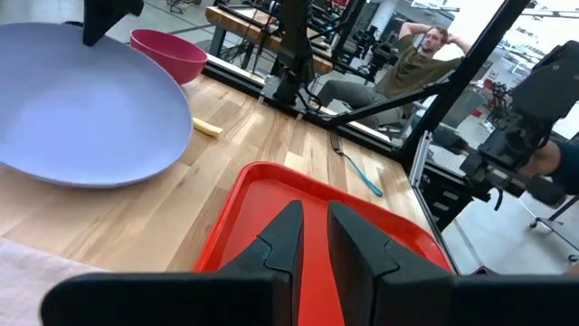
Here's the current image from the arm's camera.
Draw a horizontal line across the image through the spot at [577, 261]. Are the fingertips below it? no
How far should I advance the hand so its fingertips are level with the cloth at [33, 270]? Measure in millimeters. about 95 mm
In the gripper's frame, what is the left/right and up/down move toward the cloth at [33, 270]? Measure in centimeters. 22.0 cm to the left, 10.5 cm down
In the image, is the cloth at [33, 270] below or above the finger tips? below
